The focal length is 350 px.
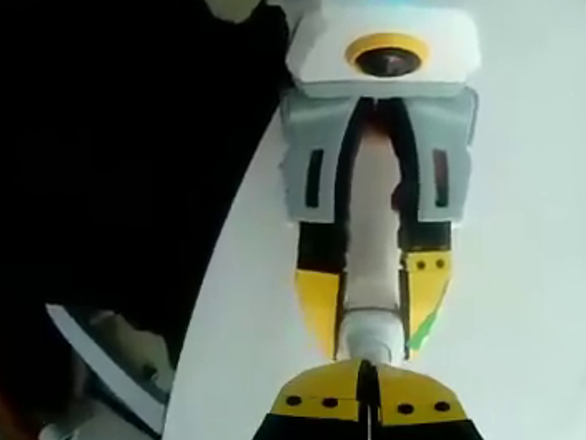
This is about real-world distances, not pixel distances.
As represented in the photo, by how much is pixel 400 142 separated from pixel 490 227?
11.1cm

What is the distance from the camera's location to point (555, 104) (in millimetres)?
201

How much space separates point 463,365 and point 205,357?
0.660 ft

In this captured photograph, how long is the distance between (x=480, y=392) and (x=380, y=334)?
159 millimetres

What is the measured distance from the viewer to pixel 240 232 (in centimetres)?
25.5

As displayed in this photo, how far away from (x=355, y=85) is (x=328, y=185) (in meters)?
0.046

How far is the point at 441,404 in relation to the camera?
7.9 cm

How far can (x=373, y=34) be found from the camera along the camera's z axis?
0.317 feet

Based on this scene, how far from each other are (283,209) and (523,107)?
19.1cm

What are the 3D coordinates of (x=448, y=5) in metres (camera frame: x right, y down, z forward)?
(0.044, -0.065, 0.085)

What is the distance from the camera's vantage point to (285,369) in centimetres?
25.4

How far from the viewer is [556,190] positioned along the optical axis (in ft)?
0.673

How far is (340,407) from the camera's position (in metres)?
0.082

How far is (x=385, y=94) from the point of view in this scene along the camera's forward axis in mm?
147

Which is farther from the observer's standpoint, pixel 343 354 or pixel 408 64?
pixel 343 354

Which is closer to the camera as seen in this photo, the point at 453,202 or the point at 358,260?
the point at 453,202

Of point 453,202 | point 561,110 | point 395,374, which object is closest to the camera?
point 395,374

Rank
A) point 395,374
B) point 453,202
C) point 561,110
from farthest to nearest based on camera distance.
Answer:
point 561,110, point 453,202, point 395,374

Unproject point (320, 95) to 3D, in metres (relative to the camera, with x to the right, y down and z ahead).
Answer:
(0.011, -0.056, 0.154)

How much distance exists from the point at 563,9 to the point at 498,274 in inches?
9.19

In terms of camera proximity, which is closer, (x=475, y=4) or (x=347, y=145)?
(x=347, y=145)

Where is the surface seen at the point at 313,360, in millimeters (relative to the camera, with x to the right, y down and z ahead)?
(11, 105, 249)

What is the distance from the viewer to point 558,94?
19.9 cm
